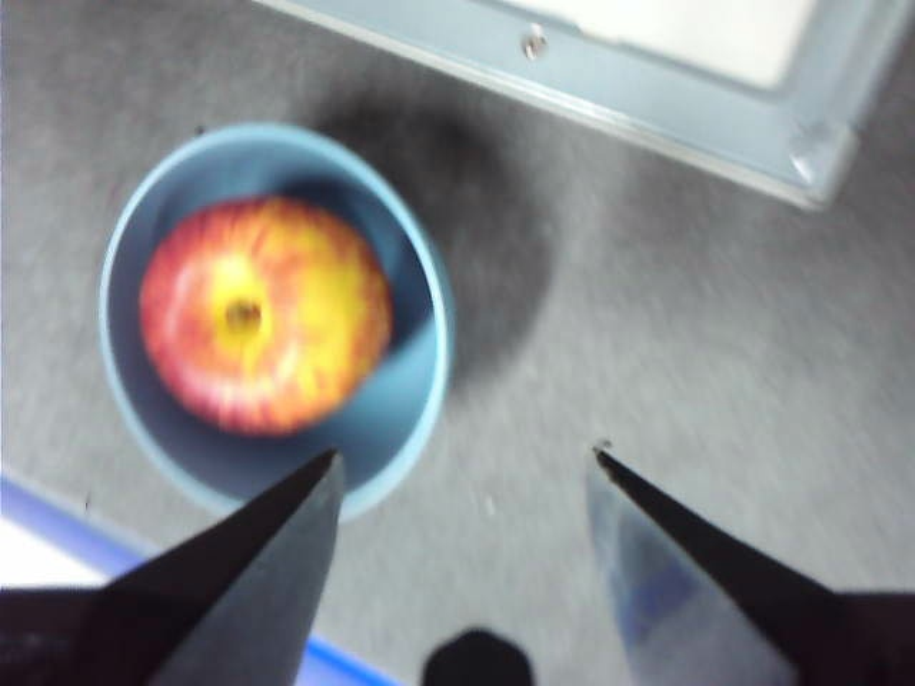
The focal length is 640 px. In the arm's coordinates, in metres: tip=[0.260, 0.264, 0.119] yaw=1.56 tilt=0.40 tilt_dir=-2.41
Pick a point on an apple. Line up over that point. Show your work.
Apple: pixel (268, 310)
Where the gripper would land: (546, 391)
Gap right in the image ~ -0.071 m
Gap up in the image ~ 0.029 m
Image right, in the arm's axes = (cos(yaw), sin(yaw)) = (cos(1.56), sin(1.56)) = (0.011, 1.000)
Image up, in the arm's axes = (-sin(yaw), cos(yaw)) = (-1.000, 0.011)
Move = gap right * image right + gap up * image up = -0.071 * (0.011, 1.000) + 0.029 * (-1.000, 0.011) = (-0.030, -0.071) m
Goal = tip + move = (0.260, 0.264) + (-0.030, -0.071) = (0.230, 0.193) m
Distance to move = sqrt((-0.030)**2 + (-0.071)**2) = 0.077 m
Lined up to begin with (within 0.02 m)? 0.077 >= 0.02, so no
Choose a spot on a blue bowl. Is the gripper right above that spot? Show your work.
Blue bowl: pixel (379, 432)
Where the gripper would land: (546, 391)
Gap right in the image ~ -0.054 m
Gap up in the image ~ -0.014 m
Image right, in the arm's axes = (cos(yaw), sin(yaw)) = (cos(1.56), sin(1.56)) = (0.011, 1.000)
Image up, in the arm's axes = (-sin(yaw), cos(yaw)) = (-1.000, 0.011)
Move = gap right * image right + gap up * image up = -0.054 * (0.011, 1.000) + (-0.014) * (-1.000, 0.011) = (0.013, -0.054) m
Goal = tip + move = (0.260, 0.264) + (0.013, -0.054) = (0.273, 0.210) m
Distance to move = sqrt(0.013**2 + (-0.054)**2) = 0.056 m
Lined up (within 0.02 m)? 0.056 >= 0.02, so no
